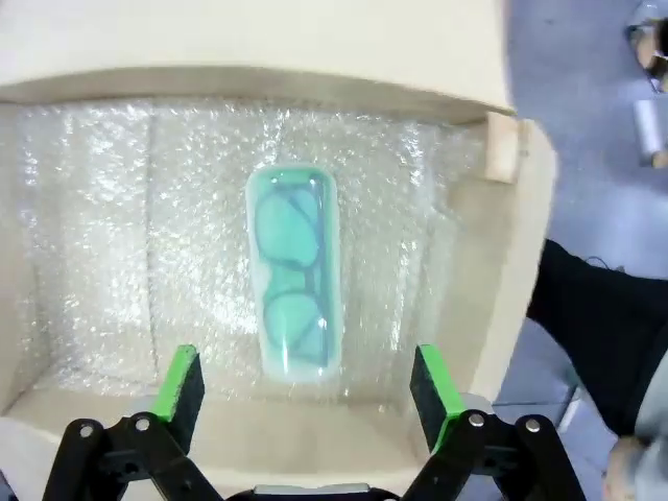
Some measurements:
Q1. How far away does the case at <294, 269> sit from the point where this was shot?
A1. 26 cm or so.

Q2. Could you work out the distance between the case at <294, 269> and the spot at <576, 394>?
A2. Looks like 183 cm.

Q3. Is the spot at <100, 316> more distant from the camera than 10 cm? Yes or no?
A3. yes

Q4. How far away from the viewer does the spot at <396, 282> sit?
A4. Looks like 29 cm.

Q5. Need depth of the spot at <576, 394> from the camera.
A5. It's 148 cm away.

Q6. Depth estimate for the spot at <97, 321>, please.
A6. It's about 28 cm away.

